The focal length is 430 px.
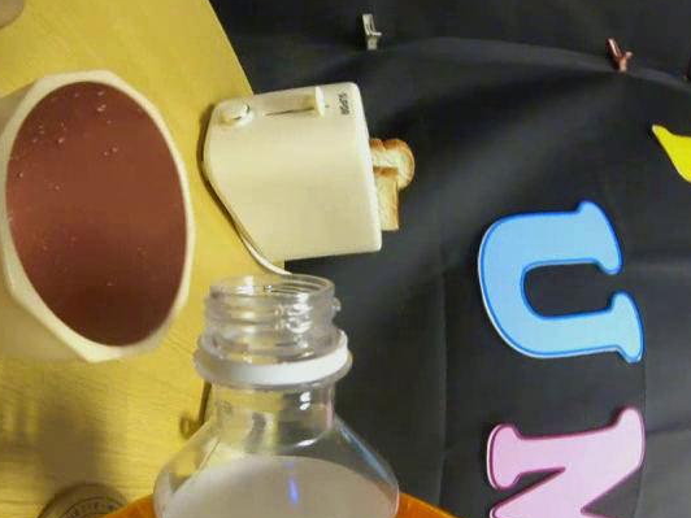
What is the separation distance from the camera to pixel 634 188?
748 millimetres

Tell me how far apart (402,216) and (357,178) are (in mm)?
380

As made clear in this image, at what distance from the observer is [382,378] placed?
62.3 cm

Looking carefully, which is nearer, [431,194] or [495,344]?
[495,344]

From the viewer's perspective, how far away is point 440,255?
0.710 metres

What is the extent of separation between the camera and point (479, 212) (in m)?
0.742

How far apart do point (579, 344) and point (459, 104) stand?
0.615m

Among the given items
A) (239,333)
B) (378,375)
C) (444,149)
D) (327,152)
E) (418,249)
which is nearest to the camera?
(239,333)

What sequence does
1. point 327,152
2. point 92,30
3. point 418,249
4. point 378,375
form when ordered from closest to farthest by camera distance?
point 92,30, point 327,152, point 378,375, point 418,249

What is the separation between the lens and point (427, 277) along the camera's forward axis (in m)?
0.694

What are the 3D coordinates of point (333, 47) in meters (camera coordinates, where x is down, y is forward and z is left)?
(-0.607, 0.939, 0.009)

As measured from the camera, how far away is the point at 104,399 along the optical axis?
0.208 meters

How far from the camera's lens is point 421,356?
24.91 inches

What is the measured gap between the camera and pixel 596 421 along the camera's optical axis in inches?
21.80

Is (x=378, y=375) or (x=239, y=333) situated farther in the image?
(x=378, y=375)

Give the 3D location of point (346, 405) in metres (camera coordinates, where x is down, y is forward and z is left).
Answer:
(0.252, 0.607, -0.006)

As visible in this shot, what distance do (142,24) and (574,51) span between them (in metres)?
1.063

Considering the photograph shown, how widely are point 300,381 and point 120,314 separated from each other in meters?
0.060

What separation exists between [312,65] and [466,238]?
2.037 feet

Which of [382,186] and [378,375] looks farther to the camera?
[378,375]

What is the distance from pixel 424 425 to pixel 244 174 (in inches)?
18.65

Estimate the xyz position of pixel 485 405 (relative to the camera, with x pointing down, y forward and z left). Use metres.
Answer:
(0.245, 0.587, -0.220)

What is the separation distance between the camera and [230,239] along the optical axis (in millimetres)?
458
